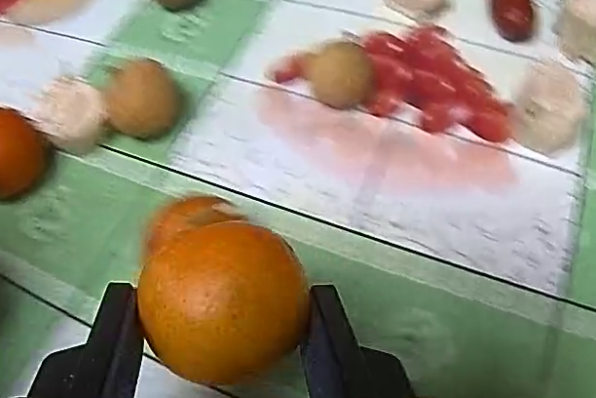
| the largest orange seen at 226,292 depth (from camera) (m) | 0.101 |
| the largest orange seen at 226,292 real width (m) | 0.031 |
